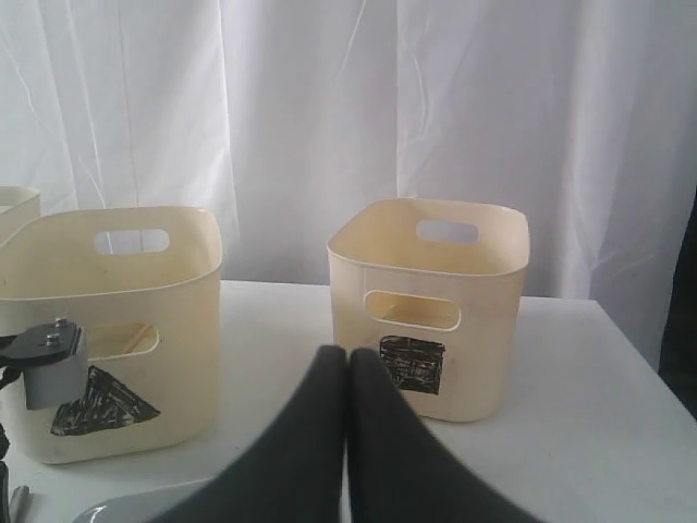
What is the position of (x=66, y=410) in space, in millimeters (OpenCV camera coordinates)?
(-180, 108, 348)

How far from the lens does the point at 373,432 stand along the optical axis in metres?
0.082

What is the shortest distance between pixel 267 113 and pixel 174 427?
0.380 metres

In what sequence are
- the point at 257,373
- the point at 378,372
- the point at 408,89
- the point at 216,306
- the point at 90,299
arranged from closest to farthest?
the point at 378,372
the point at 90,299
the point at 216,306
the point at 257,373
the point at 408,89

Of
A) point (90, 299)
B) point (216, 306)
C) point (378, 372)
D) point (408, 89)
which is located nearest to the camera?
point (378, 372)

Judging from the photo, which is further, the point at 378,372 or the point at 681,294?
the point at 681,294

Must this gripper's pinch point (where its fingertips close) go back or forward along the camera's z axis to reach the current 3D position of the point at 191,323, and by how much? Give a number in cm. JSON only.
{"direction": "forward", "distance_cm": 24.7}

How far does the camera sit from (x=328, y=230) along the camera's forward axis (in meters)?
0.677

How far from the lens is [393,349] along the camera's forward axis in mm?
394

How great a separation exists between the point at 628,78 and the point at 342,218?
0.340 m

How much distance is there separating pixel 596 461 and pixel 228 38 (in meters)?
0.546

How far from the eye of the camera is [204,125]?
656 millimetres

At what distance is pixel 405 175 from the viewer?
0.631 metres

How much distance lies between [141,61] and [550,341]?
55.5 cm

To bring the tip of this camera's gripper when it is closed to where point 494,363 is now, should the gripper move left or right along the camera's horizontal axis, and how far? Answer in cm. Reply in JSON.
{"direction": "right", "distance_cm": 10.8}

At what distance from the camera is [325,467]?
0.074 m

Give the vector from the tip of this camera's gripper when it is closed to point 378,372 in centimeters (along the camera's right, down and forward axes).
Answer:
(0.6, -0.7, -1.9)

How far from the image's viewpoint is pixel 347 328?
408 millimetres

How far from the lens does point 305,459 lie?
7.3cm

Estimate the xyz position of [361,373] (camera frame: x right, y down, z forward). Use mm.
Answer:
(3, 25, 103)

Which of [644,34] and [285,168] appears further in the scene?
[285,168]

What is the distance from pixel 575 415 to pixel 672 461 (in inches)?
2.72

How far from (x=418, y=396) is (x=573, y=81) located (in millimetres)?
374

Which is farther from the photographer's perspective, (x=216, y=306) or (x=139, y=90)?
(x=139, y=90)

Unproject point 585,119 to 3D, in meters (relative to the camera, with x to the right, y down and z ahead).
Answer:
(0.251, -0.129, 0.569)

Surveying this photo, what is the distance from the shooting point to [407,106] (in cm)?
60.4

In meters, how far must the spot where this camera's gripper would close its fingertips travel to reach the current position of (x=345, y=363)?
0.013
